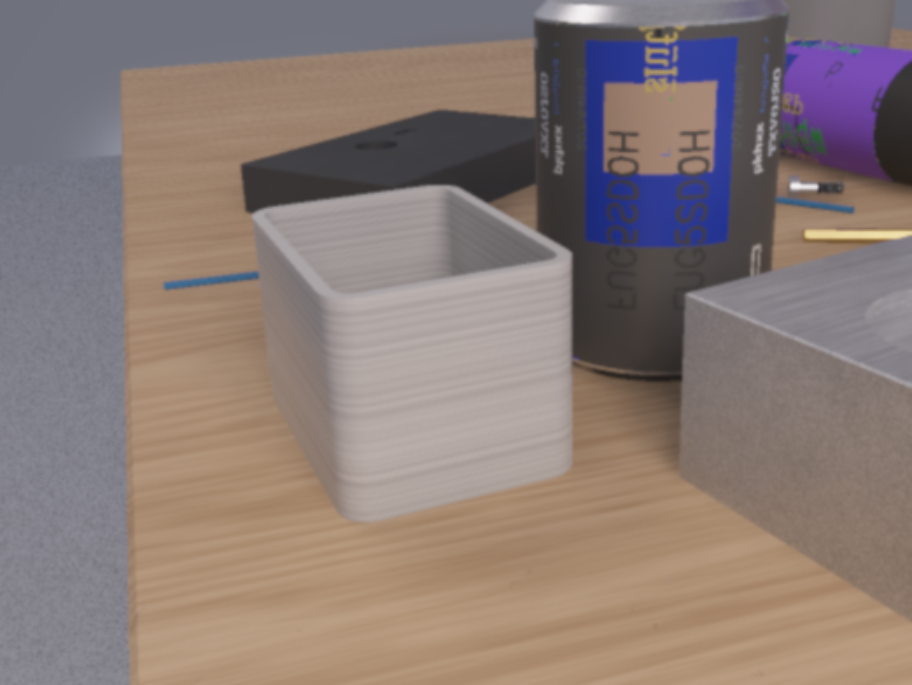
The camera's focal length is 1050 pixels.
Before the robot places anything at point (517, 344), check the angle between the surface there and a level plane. about 90°
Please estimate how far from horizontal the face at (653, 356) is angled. about 90°
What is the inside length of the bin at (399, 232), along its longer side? about 8.0 cm
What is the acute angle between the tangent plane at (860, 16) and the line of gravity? about 2°
